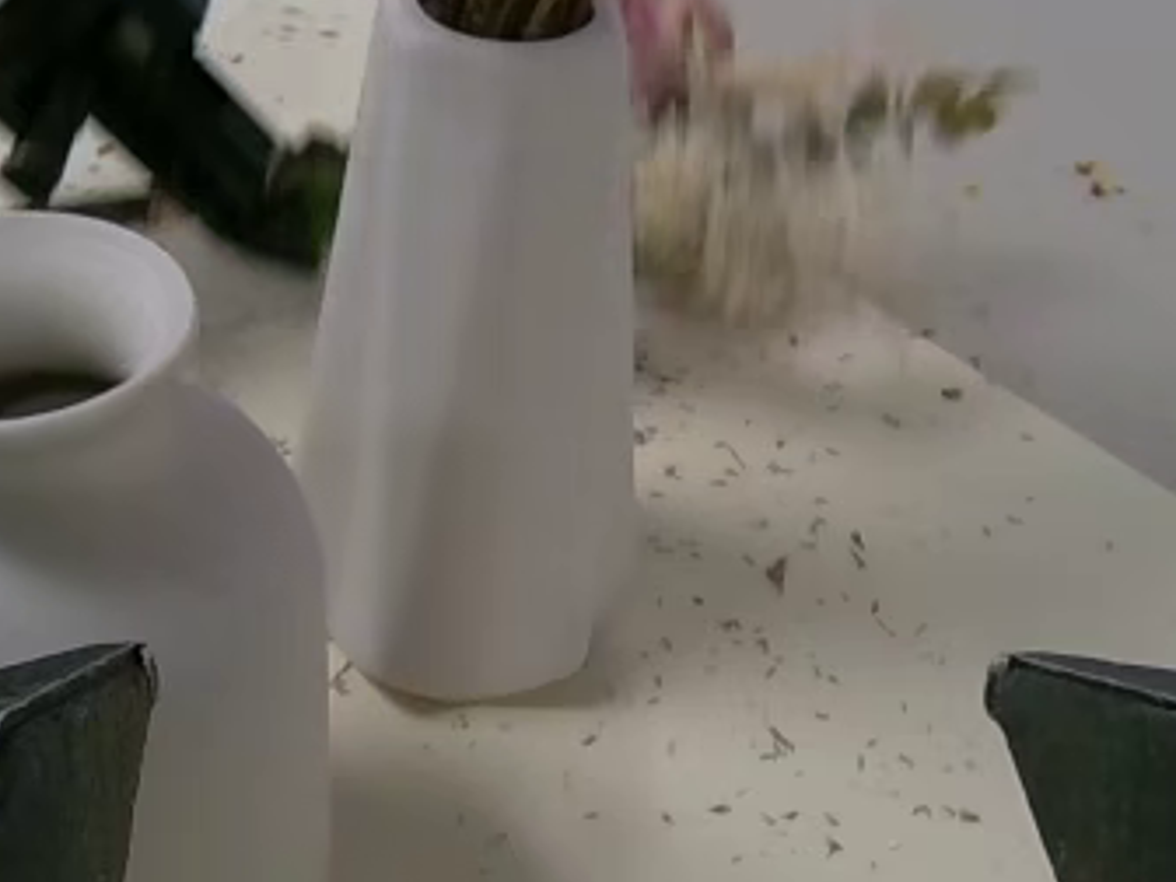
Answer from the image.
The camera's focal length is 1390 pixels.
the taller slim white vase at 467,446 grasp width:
59 millimeters
